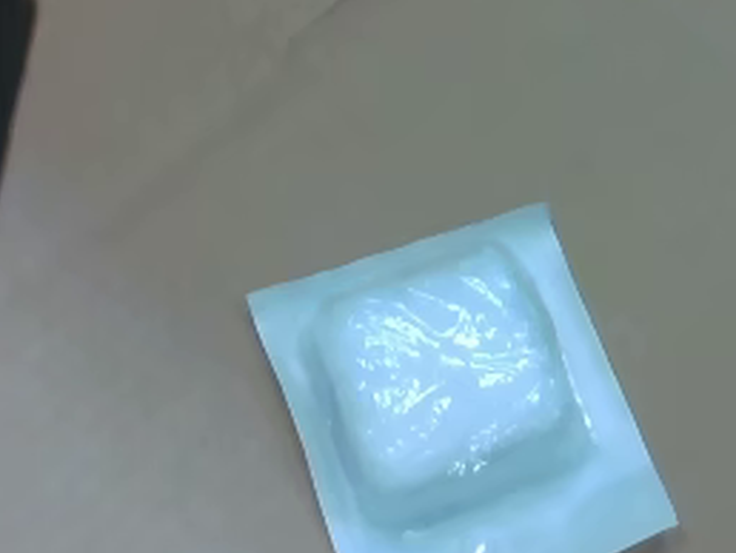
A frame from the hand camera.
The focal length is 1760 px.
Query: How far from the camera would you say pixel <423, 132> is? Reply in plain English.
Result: Pixel <423, 132> is at a depth of 428 millimeters.
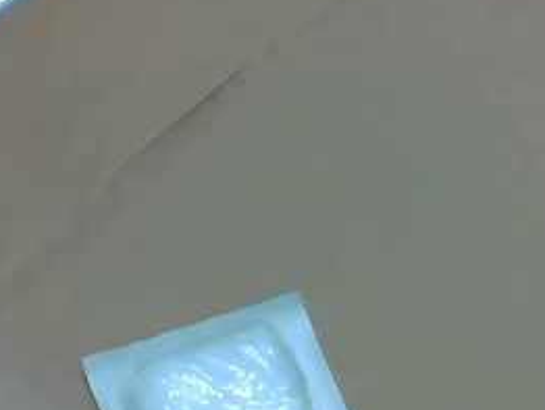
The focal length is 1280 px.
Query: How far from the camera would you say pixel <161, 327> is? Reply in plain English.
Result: Pixel <161, 327> is at a depth of 414 millimeters.
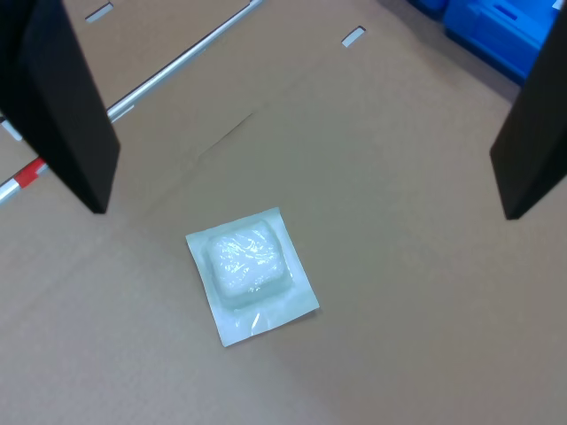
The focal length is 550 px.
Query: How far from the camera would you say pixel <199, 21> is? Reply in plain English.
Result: Pixel <199, 21> is at a depth of 483 millimeters.
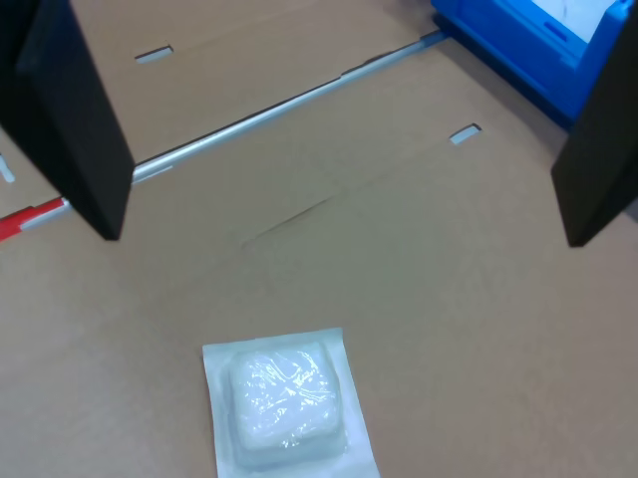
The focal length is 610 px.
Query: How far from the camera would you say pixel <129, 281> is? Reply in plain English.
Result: Pixel <129, 281> is at a depth of 332 millimeters.
